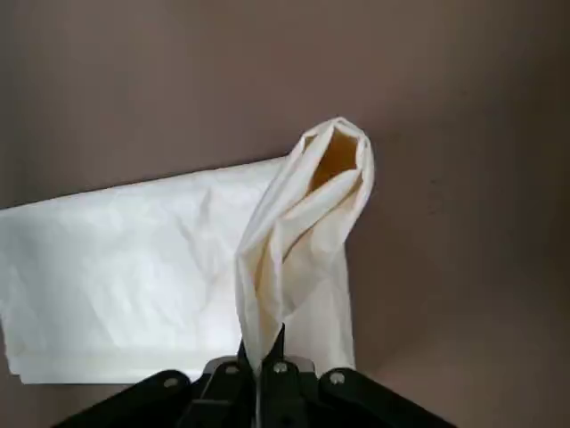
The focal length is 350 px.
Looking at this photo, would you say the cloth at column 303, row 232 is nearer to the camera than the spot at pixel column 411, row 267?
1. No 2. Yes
2.
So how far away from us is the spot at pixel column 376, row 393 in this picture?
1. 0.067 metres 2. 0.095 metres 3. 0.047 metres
2.
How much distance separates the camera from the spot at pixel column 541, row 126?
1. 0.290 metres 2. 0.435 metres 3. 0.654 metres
1.
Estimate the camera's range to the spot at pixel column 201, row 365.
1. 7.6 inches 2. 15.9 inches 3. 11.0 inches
2.
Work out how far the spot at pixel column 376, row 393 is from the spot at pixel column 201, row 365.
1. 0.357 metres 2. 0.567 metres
1.
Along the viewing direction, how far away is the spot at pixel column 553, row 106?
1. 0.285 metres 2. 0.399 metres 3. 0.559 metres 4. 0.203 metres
1.
